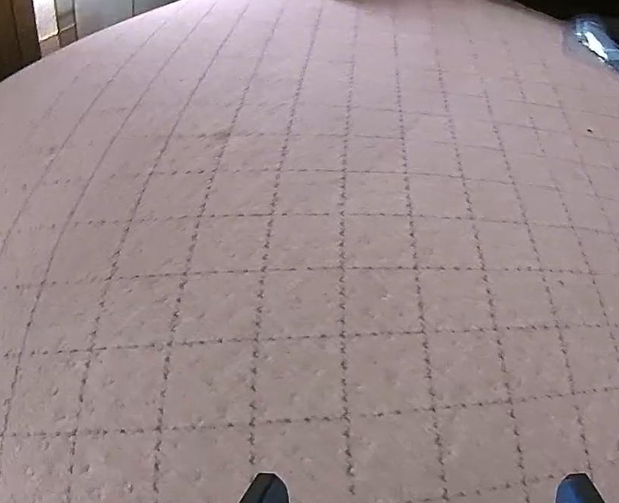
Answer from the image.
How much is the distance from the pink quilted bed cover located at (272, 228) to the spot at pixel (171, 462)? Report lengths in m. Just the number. 0.115
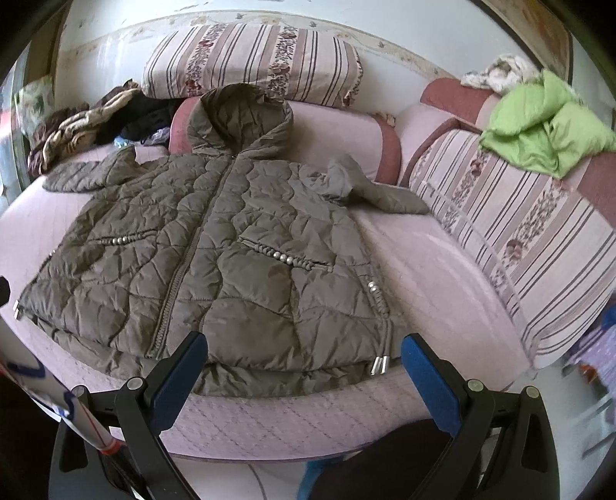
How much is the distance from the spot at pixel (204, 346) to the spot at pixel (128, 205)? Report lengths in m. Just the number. 0.366
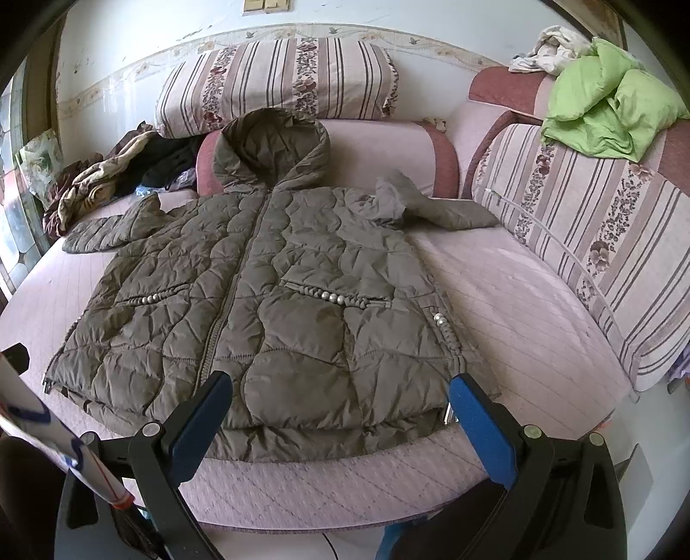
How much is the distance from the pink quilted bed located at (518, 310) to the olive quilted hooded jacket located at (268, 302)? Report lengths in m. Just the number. 0.364
